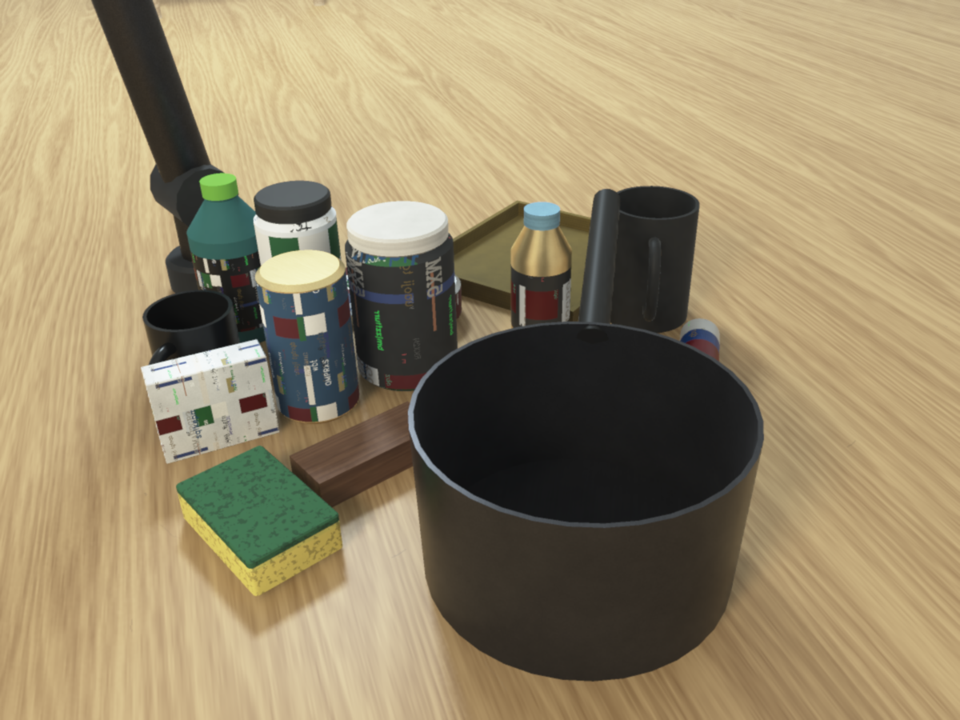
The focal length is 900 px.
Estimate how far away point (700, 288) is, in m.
0.881
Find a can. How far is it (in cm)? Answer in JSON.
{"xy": [309, 335], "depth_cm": 65.6}
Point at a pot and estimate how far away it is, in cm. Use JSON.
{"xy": [585, 460], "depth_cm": 65.0}
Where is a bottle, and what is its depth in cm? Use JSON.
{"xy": [228, 251], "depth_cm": 75.7}
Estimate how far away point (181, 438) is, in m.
0.657
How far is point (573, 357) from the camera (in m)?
0.608
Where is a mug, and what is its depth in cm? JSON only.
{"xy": [654, 258], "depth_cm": 74.0}
